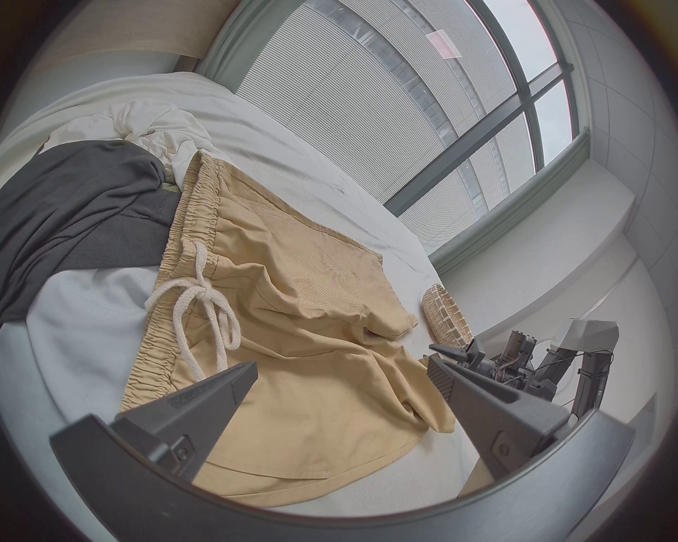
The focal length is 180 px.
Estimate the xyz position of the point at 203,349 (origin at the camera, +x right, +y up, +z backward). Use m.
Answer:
(-0.114, -0.066, -0.125)

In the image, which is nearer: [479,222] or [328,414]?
[328,414]

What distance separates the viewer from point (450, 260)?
1.720 m

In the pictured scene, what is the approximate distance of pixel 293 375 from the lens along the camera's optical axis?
17.5 centimetres

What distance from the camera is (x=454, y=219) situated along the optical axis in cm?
151.5

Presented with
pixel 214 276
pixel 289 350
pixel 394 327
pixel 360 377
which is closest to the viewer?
pixel 214 276

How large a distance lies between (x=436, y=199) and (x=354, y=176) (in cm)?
70.8

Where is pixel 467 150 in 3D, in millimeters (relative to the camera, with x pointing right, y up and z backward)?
(937, 879, -996)

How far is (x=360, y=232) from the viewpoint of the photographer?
54.1 centimetres

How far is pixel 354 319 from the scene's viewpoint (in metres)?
0.221

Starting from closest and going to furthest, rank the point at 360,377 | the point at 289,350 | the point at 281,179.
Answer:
the point at 289,350 → the point at 360,377 → the point at 281,179

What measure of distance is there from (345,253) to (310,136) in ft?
3.218

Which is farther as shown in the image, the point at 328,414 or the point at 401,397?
the point at 401,397

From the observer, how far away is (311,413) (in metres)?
0.162

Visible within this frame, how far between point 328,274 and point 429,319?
0.369m

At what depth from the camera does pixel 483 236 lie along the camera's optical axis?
1532 millimetres

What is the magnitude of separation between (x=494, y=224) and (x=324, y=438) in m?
2.099

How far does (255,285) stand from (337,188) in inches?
24.13

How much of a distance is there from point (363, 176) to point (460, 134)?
86.3 centimetres

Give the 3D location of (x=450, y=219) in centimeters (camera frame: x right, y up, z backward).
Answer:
(104.5, 48.7, -151.2)

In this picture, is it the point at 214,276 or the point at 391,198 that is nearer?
the point at 214,276

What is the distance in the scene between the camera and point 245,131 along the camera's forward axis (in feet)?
1.360

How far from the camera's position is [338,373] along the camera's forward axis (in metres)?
0.210
